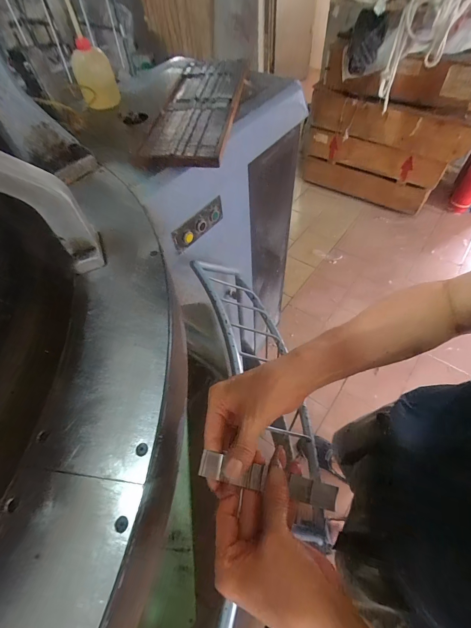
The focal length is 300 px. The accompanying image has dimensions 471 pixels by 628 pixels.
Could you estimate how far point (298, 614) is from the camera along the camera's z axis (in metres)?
0.20

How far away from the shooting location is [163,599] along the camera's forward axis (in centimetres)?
87.3

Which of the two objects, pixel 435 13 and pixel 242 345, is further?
pixel 435 13

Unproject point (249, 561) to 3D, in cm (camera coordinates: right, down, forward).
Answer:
(1.1, 20.0, 24.0)

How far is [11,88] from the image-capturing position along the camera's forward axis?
0.45 m

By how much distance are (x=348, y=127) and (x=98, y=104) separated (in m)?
1.80

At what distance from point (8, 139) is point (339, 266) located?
74.34 inches

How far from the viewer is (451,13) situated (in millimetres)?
1380

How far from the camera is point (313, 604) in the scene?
211 mm

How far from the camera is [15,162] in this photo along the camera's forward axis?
317 millimetres

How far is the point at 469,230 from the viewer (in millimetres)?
2168

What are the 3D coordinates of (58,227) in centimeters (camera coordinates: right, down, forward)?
(-21.8, -10.7, 36.6)

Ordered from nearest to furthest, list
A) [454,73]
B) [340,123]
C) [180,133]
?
1. [180,133]
2. [454,73]
3. [340,123]

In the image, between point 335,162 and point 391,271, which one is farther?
point 335,162

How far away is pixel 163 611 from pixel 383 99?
2613mm

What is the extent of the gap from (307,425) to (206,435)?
39.4cm

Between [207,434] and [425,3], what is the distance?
2.22 meters

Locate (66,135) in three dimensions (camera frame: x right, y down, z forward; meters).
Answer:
(-0.306, -0.324, 0.538)

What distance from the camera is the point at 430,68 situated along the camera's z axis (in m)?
1.58

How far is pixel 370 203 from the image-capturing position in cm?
232.8

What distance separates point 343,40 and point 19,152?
77.65 inches

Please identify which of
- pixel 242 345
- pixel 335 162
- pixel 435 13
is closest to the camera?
pixel 242 345
